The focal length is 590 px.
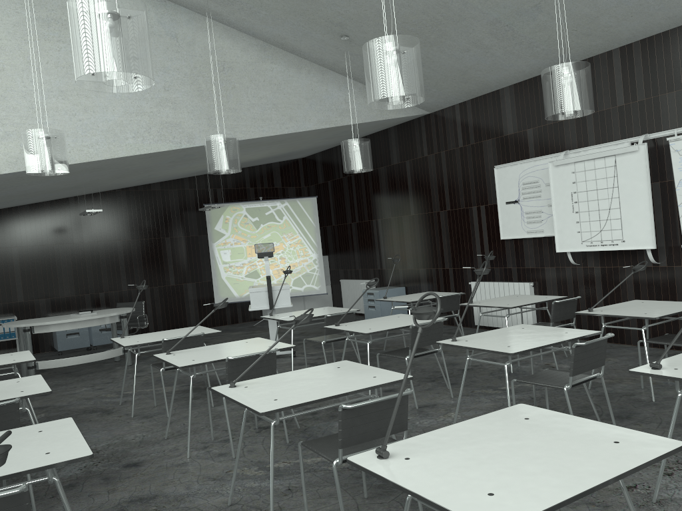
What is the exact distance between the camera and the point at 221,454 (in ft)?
13.6

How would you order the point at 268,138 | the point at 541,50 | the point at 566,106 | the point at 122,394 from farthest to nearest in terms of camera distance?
the point at 268,138 > the point at 541,50 > the point at 122,394 > the point at 566,106

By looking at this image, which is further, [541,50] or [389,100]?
[541,50]

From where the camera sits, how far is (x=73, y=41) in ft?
8.86

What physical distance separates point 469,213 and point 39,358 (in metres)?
6.91

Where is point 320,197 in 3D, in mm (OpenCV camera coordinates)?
(-424, -1179, 11950)

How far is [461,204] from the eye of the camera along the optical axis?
337 inches

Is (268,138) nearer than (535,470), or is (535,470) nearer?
(535,470)

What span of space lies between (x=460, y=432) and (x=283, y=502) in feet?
4.92

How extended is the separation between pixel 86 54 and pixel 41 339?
828 cm

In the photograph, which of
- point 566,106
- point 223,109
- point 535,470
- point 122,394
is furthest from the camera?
point 223,109

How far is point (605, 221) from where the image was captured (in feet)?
21.1

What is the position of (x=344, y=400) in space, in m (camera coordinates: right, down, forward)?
(0.03, 1.30, 5.28)

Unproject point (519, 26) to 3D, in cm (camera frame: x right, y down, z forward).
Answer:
(191, -245, 633)

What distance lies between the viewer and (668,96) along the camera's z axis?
597 centimetres

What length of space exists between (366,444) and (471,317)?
5.98 metres

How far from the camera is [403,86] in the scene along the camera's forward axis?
11.6 ft

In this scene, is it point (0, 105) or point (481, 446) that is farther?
point (0, 105)

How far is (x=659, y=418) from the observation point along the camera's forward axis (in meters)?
4.12

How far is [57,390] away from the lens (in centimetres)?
670

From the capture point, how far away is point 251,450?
4.18 metres

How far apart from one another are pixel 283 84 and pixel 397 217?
10.4 feet

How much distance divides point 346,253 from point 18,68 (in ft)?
21.4
